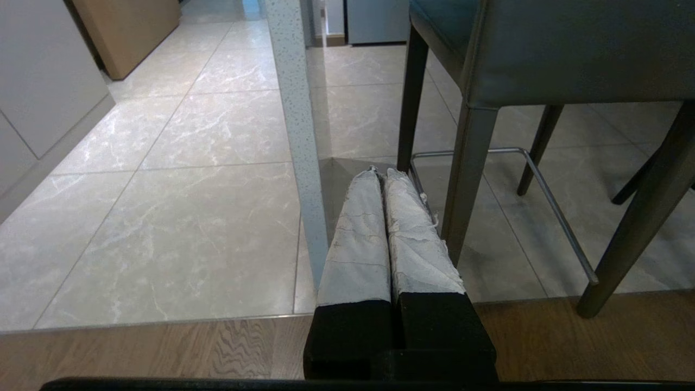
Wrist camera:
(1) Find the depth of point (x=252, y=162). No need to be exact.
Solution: 1.30 metres
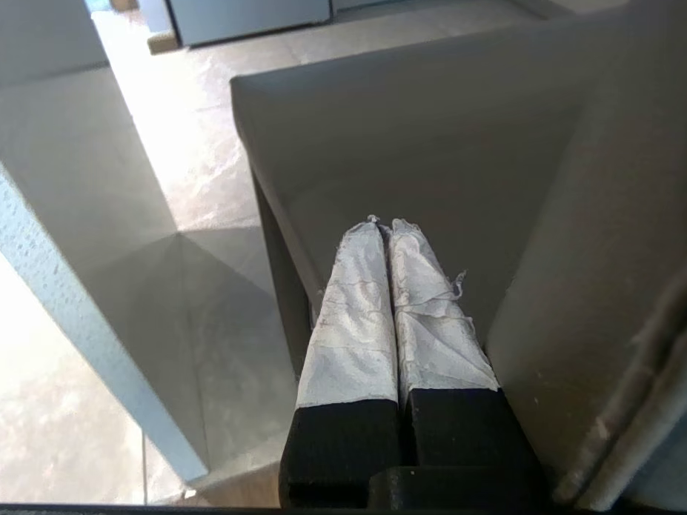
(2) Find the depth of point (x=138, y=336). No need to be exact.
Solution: 0.59 metres
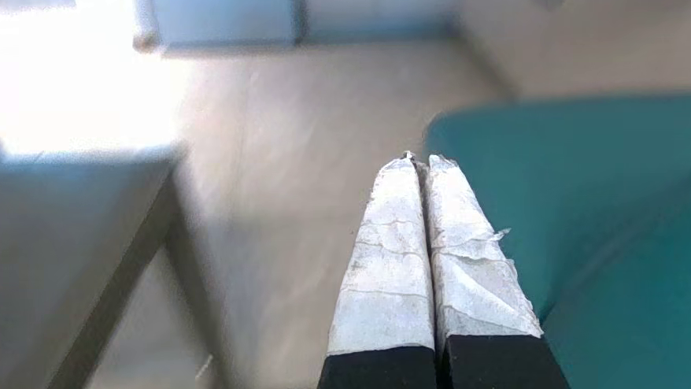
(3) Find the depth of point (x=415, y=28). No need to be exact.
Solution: 2.49 metres
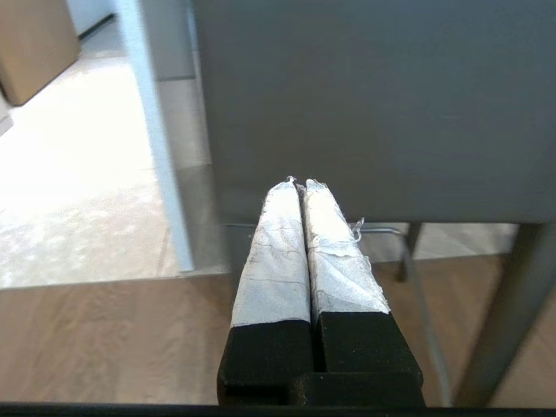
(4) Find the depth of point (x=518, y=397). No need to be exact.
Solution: 0.79 metres
